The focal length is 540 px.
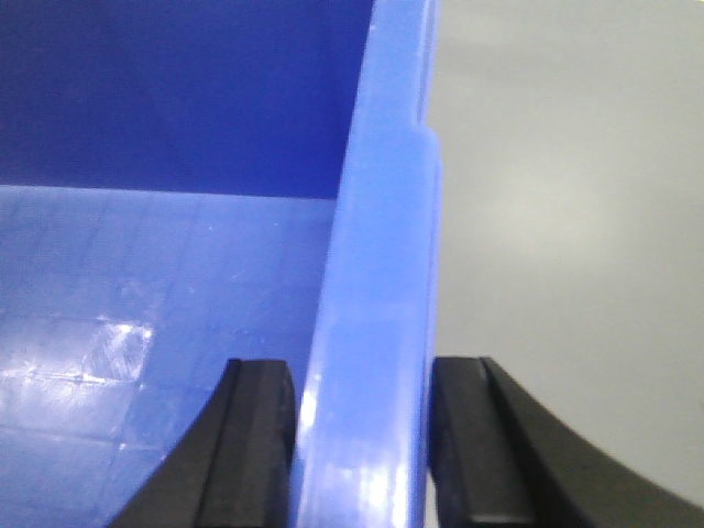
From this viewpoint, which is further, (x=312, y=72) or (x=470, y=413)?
(x=312, y=72)

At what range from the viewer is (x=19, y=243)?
0.332 m

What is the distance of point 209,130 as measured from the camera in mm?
276

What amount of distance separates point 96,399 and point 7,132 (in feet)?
0.472

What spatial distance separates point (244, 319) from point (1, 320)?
4.38 inches

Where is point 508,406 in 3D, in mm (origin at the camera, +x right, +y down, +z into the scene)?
(27, 28, 94)

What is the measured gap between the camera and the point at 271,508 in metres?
0.077

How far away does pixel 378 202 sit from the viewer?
0.347 ft

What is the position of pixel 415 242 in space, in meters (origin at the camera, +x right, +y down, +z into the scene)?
(0.014, -0.001, 0.116)

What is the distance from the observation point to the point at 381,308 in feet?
0.350

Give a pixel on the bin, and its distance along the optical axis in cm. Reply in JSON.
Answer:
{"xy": [380, 253], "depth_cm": 11.3}

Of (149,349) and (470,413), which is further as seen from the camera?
(149,349)

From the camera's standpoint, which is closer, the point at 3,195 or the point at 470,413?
the point at 470,413

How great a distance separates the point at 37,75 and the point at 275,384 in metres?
0.235

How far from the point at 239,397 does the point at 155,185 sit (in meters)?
0.266

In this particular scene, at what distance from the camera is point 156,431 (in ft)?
0.883

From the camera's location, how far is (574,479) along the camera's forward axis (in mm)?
72

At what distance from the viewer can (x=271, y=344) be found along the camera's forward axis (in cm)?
27.9
